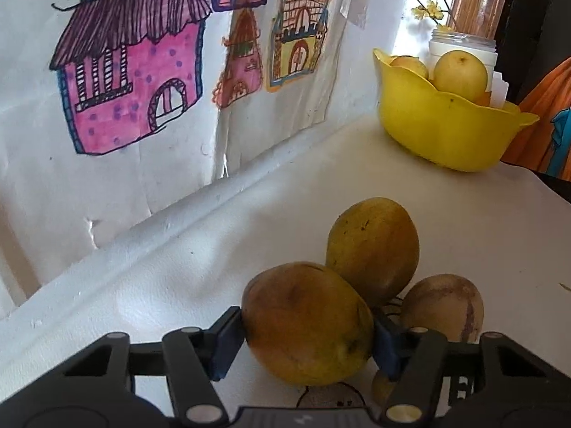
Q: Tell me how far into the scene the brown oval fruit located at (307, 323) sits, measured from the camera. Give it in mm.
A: 116 mm
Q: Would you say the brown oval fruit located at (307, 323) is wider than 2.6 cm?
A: yes
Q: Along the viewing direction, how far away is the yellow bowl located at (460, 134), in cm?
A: 32.2 cm
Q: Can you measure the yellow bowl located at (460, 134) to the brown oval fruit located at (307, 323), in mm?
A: 296 mm
